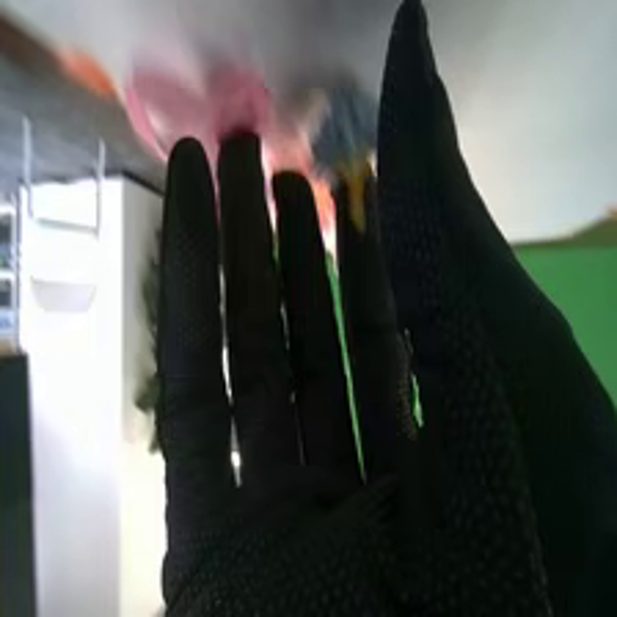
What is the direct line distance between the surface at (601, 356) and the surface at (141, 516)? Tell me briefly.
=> Around 3.15 m, point to point.
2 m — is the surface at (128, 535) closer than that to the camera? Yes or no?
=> no
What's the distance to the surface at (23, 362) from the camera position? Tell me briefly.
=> Depth: 0.56 m.
